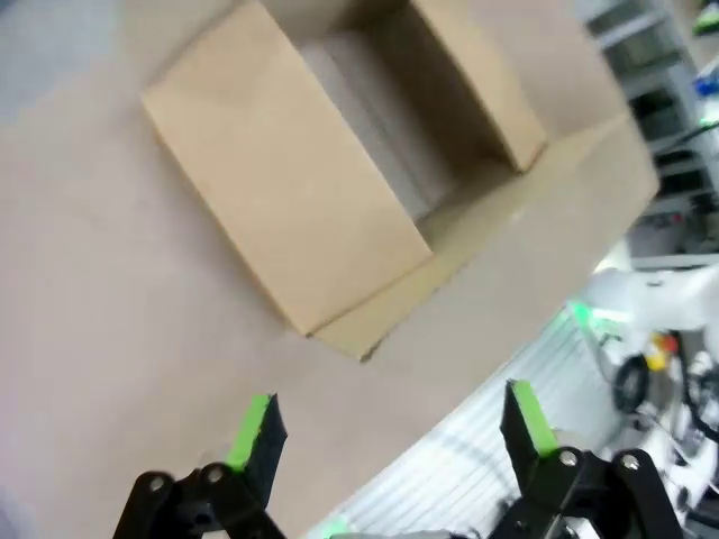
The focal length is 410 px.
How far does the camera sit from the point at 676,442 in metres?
0.78

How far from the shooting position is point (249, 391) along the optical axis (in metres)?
0.41

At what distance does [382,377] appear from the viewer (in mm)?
470

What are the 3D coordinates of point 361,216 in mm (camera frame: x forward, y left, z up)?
(303, -1, 45)

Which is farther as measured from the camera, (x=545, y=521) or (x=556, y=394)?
(x=556, y=394)

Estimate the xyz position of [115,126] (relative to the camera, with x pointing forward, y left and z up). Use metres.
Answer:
(0.363, 0.264, 0.161)

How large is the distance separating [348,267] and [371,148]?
8.30 inches

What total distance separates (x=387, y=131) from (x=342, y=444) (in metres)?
0.38

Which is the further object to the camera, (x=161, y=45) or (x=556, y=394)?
(x=556, y=394)

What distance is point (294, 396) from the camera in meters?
0.43

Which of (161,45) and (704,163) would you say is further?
(704,163)

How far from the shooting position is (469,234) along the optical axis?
30.1cm

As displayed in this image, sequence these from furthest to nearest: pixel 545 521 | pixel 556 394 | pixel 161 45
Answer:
pixel 556 394, pixel 161 45, pixel 545 521

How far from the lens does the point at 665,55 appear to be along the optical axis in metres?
1.11

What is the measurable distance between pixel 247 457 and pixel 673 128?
1.86 m

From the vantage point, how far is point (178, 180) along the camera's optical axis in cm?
39.0

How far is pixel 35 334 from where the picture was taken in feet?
1.08

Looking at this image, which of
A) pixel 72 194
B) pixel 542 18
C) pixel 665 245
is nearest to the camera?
pixel 72 194

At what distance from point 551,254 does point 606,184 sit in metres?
0.22

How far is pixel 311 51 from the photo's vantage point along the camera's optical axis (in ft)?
1.45

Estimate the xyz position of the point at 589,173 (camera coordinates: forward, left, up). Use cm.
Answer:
(62.2, -40.1, 17.9)

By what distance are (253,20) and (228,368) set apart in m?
0.33

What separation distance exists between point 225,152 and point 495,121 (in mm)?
244
